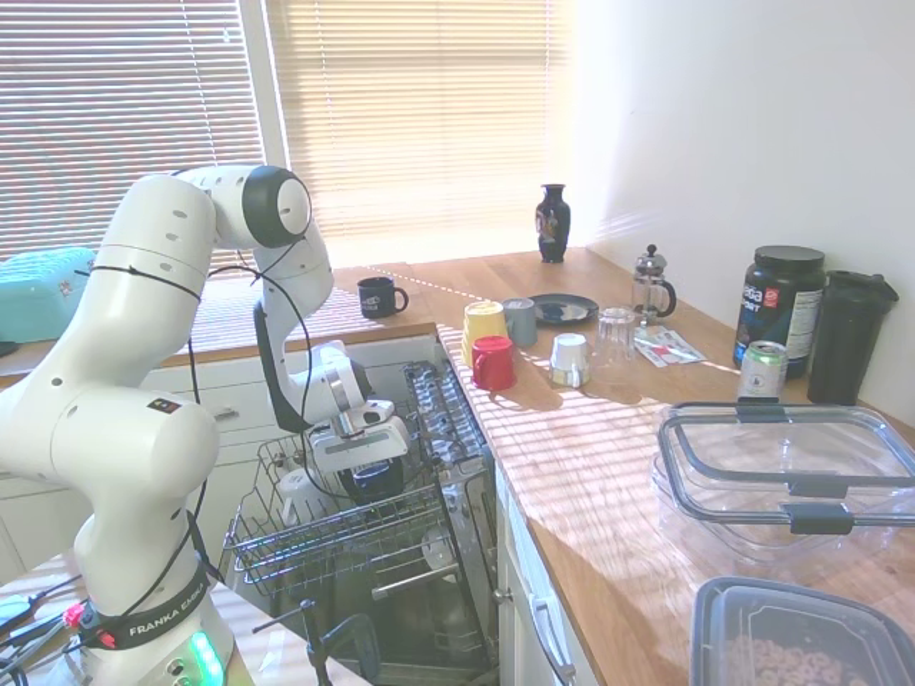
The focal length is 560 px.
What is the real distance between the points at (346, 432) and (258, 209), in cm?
54.3
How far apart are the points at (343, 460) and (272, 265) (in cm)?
46.7
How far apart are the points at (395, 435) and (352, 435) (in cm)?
8.6
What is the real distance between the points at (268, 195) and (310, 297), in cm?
22.1
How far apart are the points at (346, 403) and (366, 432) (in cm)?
12.7
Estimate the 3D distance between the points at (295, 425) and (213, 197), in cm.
43.0
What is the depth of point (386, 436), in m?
1.095
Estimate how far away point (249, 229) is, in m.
0.689
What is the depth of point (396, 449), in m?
1.097
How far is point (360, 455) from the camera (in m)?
1.114
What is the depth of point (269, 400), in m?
0.964
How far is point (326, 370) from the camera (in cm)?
98.8
